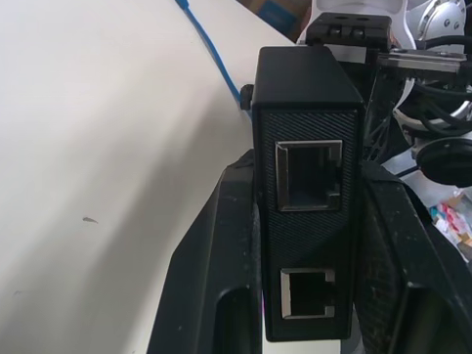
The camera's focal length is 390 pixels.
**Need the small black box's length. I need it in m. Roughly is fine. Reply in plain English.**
That's around 0.08m.

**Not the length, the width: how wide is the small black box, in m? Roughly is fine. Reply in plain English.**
Close to 0.02m.

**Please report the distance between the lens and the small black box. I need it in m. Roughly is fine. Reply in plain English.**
I'd estimate 0.07m.

